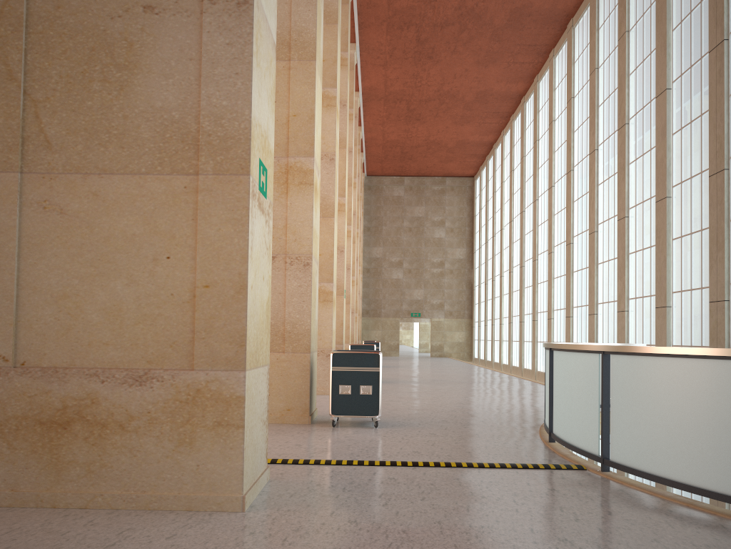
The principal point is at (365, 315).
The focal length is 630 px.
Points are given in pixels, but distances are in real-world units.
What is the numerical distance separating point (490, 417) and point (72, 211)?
1068 cm

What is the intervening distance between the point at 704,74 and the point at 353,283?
80.0ft

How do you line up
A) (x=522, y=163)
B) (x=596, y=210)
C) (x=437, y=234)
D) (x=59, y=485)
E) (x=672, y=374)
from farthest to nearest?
(x=437, y=234), (x=522, y=163), (x=596, y=210), (x=672, y=374), (x=59, y=485)

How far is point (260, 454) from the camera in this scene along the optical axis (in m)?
7.56

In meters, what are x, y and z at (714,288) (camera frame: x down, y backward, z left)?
(-0.75, -17.26, -9.53)

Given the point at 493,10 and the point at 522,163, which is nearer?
the point at 493,10

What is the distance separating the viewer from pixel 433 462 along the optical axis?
915 centimetres

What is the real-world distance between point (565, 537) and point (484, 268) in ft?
165

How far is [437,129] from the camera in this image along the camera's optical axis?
1849 inches

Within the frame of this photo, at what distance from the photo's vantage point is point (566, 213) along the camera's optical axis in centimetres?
3087

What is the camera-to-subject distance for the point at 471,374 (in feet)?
107

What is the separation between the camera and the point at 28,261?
22.1 feet

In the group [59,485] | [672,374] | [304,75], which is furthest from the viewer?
[304,75]

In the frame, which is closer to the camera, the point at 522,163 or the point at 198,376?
the point at 198,376

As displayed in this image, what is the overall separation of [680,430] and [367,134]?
44.1 metres

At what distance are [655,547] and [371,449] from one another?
17.3 feet

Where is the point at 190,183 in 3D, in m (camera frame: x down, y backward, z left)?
(-1.41, -6.72, 1.86)

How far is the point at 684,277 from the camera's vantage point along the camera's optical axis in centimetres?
1925

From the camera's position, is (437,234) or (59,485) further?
(437,234)

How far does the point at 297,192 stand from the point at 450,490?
25.5ft

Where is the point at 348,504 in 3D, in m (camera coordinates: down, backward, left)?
(2.06, -6.91, 0.19)

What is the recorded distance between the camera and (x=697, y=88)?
18.6 metres

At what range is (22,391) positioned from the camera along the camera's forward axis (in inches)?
262
